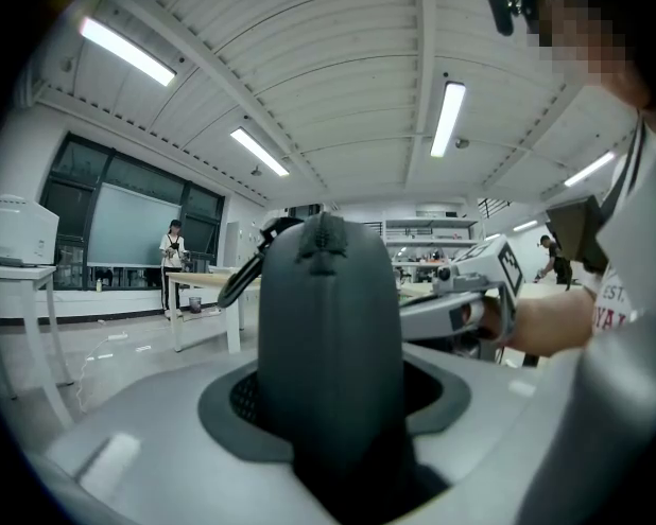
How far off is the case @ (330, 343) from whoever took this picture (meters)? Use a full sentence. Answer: The case @ (330, 343) appears at a camera distance of 0.053 meters.
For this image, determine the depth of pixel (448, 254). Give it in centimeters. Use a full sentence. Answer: The z-distance from the camera to pixel (448, 254) is 301.2 centimeters.
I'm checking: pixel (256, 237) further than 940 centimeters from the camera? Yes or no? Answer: No
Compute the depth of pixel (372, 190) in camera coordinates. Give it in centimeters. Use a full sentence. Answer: The camera sees pixel (372, 190) at a depth of 358.7 centimeters.
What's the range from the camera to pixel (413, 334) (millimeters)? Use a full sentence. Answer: From the lens, pixel (413, 334) is about 117 millimeters away.
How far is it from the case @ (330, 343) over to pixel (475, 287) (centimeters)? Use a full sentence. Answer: As the crow flies, the case @ (330, 343) to pixel (475, 287) is 15.2 centimeters.
